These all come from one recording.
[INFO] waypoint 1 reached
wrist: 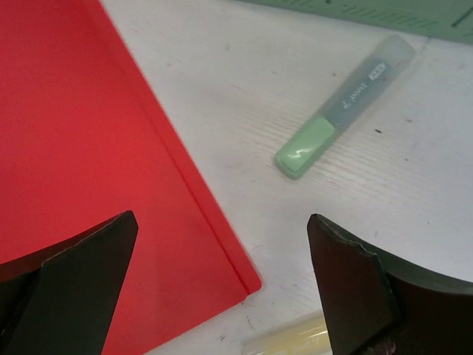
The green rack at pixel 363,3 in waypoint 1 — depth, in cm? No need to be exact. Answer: The camera is separated from the green rack at pixel 363,3 in waypoint 1 by 20 cm.
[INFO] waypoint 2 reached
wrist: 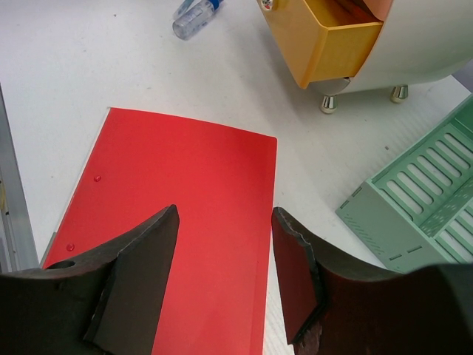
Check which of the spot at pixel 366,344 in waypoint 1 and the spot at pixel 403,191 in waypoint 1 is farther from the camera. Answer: Looking at the spot at pixel 366,344 in waypoint 1 and the spot at pixel 403,191 in waypoint 1, the one further back is the spot at pixel 403,191 in waypoint 1.
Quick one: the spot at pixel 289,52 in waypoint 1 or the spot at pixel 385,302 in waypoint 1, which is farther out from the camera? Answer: Between the spot at pixel 289,52 in waypoint 1 and the spot at pixel 385,302 in waypoint 1, the one that lies farther from the camera is the spot at pixel 289,52 in waypoint 1.
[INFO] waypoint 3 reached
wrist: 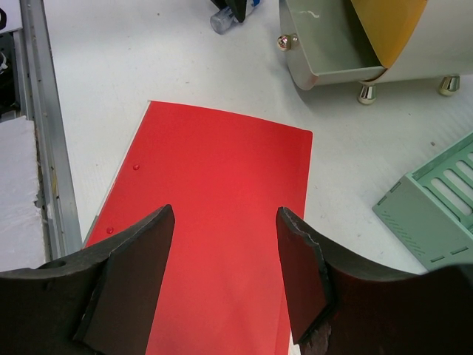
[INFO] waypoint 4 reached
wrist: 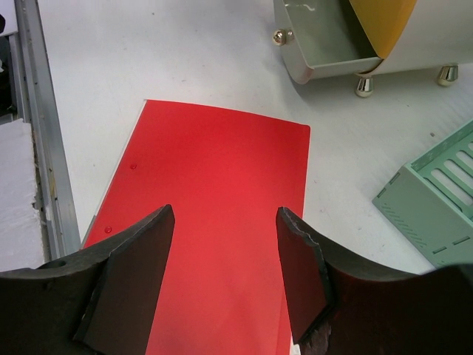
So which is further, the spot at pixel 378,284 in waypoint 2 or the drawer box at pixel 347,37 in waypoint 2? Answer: Ranking the spot at pixel 378,284 in waypoint 2 and the drawer box at pixel 347,37 in waypoint 2 by depth, the farther comes out as the drawer box at pixel 347,37 in waypoint 2.
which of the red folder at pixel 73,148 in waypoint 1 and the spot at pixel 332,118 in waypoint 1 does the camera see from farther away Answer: Between the red folder at pixel 73,148 in waypoint 1 and the spot at pixel 332,118 in waypoint 1, the more distant from the lens is the red folder at pixel 73,148 in waypoint 1.
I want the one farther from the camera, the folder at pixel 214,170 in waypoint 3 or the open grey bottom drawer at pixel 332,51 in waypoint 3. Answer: When the folder at pixel 214,170 in waypoint 3 and the open grey bottom drawer at pixel 332,51 in waypoint 3 are compared by camera distance, the farther is the open grey bottom drawer.
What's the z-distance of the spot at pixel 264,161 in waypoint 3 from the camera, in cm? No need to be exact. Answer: The distance from the camera to the spot at pixel 264,161 in waypoint 3 comes out to 39 cm.
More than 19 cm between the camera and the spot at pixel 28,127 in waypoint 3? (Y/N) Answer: Y
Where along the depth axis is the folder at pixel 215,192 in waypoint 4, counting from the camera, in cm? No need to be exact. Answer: The estimated depth of the folder at pixel 215,192 in waypoint 4 from the camera is 36 cm.
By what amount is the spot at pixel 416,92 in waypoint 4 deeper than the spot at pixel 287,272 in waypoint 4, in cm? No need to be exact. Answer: Along the viewing axis, the spot at pixel 416,92 in waypoint 4 lies beyond the spot at pixel 287,272 in waypoint 4 by 31 cm.
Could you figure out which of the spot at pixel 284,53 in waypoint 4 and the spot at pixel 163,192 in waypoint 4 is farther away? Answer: Of the spot at pixel 284,53 in waypoint 4 and the spot at pixel 163,192 in waypoint 4, the one farther from the camera is the spot at pixel 284,53 in waypoint 4.
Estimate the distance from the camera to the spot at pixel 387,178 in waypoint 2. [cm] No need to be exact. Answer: Relative to the camera, the spot at pixel 387,178 in waypoint 2 sits at a depth of 40 cm.
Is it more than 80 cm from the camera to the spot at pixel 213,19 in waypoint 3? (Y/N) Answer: N
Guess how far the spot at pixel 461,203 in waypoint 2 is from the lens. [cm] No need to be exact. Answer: By my estimate, the spot at pixel 461,203 in waypoint 2 is 31 cm from the camera.
